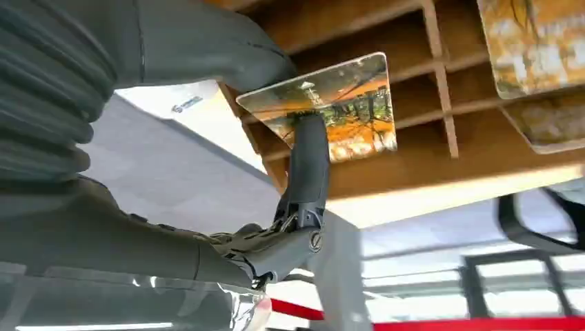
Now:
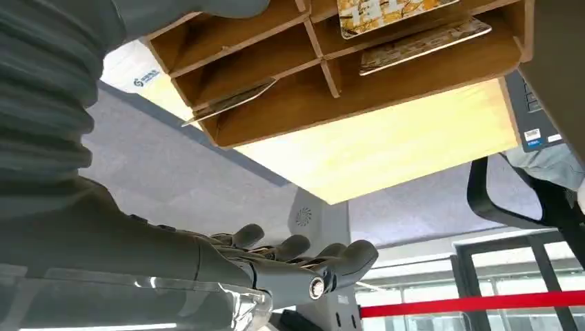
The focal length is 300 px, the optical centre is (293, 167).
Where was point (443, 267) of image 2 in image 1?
[448, 277]
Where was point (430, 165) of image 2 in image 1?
[475, 193]
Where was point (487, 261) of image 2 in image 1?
[493, 272]
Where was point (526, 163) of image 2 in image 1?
[566, 187]
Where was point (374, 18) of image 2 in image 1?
[551, 72]
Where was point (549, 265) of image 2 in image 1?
[555, 277]
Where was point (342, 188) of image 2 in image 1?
[375, 213]
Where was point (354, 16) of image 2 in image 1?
[517, 68]
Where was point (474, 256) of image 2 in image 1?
[480, 267]
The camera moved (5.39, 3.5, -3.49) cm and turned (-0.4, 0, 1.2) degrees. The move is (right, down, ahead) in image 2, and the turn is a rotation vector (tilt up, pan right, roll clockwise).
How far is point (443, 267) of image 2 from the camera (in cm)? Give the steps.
In image 1: (448, 277)
Lens distortion: small
Without the rotation = (448, 277) rotated by (0.4, 0, -1.2) degrees = (450, 271)
Disparity in x = 450 - 443 = 7 px, too small to triangulate
Depth: about 290.2 cm
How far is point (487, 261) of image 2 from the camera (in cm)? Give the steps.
In image 1: (493, 272)
Lens distortion: small
Without the rotation = (493, 272) rotated by (0.4, 0, -1.2) degrees = (495, 265)
Disparity in x = 495 - 487 = 8 px, too small to triangulate
Depth: about 262.8 cm
